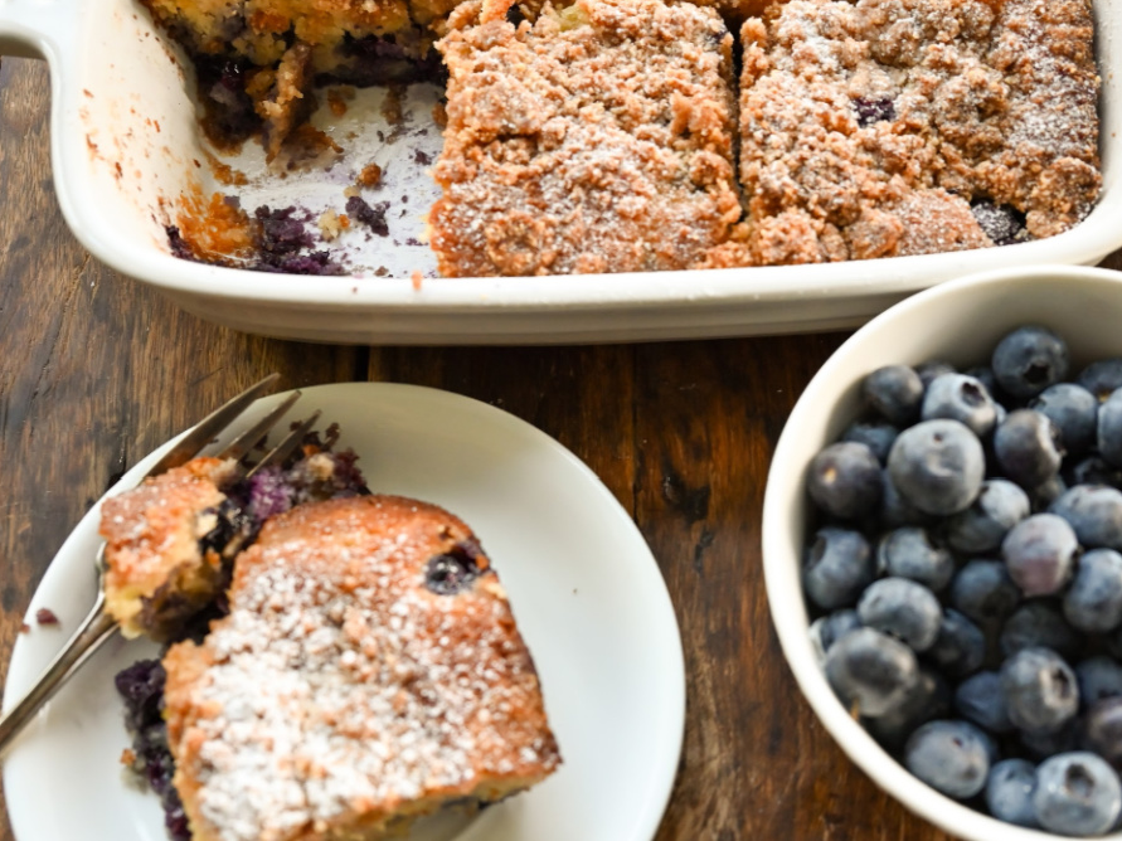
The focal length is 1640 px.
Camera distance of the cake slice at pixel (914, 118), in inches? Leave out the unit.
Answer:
12.8
